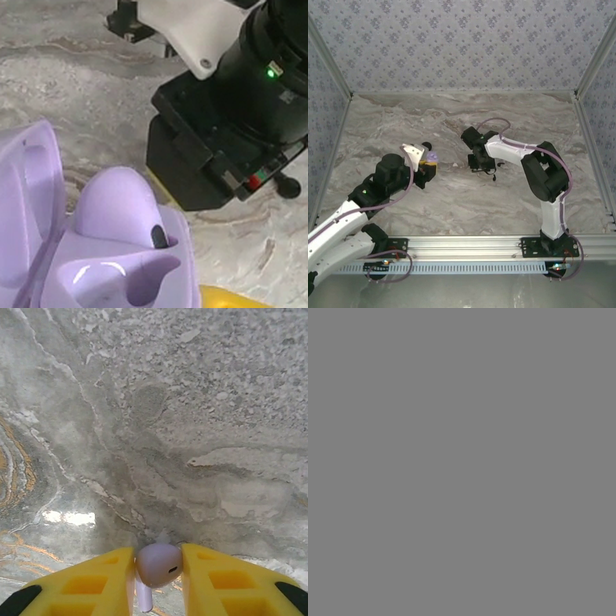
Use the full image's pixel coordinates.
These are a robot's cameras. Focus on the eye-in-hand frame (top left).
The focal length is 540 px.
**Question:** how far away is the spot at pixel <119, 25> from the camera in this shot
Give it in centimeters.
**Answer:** around 29.9 cm

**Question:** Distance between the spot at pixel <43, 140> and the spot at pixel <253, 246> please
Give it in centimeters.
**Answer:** around 28.5 cm

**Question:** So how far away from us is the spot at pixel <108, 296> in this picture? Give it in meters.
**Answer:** around 0.072 m

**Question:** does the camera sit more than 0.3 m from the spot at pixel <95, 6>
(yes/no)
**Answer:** yes

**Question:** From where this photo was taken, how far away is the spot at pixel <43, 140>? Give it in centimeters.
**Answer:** around 8.6 cm

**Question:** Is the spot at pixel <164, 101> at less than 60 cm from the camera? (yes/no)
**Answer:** yes

